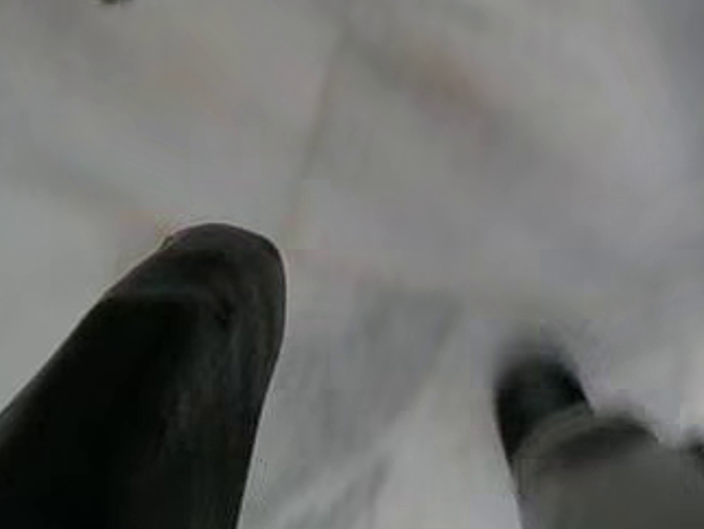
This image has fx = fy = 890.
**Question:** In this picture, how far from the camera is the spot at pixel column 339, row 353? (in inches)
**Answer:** Looks like 25.7 in.

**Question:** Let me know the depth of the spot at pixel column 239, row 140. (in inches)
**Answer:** 25.4 in.

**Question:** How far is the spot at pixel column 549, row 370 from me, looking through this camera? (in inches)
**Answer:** The depth is 24.5 in.

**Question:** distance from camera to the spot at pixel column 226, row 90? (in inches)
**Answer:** I'd say 25.3 in.

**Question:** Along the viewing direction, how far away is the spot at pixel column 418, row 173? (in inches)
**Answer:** About 24.7 in.

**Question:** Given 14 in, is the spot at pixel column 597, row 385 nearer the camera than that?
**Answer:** no

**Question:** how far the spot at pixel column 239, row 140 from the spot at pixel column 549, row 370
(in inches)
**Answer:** They're about 10.9 in apart.

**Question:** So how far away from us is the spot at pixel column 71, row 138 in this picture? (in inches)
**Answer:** Looks like 26.2 in.

